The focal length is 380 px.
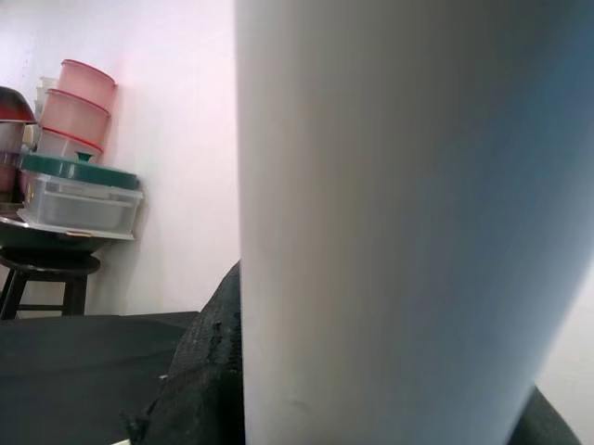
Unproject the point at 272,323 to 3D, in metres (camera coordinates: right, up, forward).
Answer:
(-0.005, -0.017, 0.064)

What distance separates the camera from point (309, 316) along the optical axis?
0.201ft

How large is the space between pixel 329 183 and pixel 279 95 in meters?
0.044

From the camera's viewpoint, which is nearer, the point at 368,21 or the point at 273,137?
the point at 368,21

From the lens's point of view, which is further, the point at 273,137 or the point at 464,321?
the point at 273,137

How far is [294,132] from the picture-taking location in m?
0.060

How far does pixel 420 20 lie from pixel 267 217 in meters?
0.038

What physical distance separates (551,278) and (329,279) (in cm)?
3.9

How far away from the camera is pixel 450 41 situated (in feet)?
0.167

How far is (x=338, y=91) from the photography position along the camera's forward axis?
5.7 centimetres

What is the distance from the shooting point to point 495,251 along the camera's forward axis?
57 mm

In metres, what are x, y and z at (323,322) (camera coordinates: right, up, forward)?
(0.004, -0.016, 0.060)

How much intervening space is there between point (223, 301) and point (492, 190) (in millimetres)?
53

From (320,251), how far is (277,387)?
23 millimetres

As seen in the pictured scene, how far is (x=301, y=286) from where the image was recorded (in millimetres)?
62

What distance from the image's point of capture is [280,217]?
0.198 feet

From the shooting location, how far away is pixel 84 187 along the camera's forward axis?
39.28 inches

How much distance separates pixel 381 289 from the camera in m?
0.058

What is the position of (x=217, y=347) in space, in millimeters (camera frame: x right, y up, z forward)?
(-15, -22, 65)
